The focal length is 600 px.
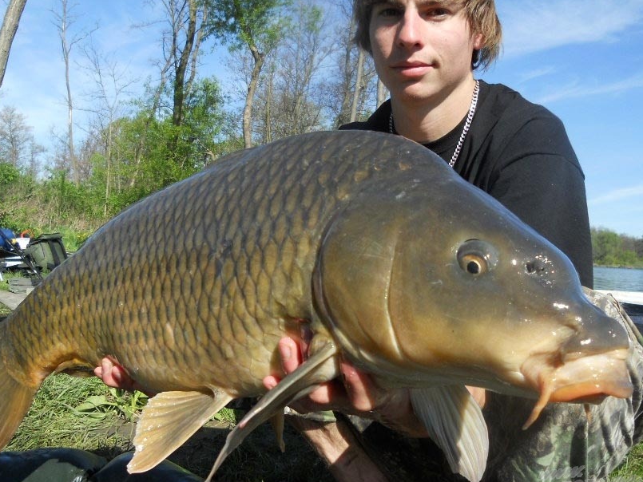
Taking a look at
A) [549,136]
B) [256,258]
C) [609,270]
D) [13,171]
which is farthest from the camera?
[609,270]

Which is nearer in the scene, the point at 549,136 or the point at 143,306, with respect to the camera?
the point at 143,306

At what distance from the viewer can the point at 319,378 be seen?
3.54 feet

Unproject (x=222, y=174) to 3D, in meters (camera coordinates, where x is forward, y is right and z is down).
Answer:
(1.33, -0.22, -0.15)

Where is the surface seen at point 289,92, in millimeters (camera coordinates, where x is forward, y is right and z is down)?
(22662, -1213, -5641)

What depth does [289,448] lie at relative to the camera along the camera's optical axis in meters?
2.53

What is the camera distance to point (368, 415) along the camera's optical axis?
1347 mm

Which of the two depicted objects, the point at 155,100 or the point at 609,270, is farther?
the point at 609,270

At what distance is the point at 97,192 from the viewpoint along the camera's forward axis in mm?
19517

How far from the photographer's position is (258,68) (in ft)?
50.5

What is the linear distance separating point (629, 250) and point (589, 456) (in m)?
58.8

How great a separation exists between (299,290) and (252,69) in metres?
15.5

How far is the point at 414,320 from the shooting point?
0.96 meters

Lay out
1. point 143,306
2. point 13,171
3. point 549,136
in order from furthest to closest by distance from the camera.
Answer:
1. point 13,171
2. point 549,136
3. point 143,306

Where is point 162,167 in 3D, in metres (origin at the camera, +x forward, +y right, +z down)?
(15.33, -4.10, -1.88)

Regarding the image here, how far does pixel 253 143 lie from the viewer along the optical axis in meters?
19.4

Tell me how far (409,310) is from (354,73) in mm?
20679

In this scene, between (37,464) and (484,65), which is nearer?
(37,464)

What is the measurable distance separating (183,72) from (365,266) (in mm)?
15967

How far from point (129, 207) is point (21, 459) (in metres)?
0.89

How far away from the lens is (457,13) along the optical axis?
6.00 ft

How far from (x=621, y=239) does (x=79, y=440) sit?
6164 cm

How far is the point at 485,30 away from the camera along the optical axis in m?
1.97
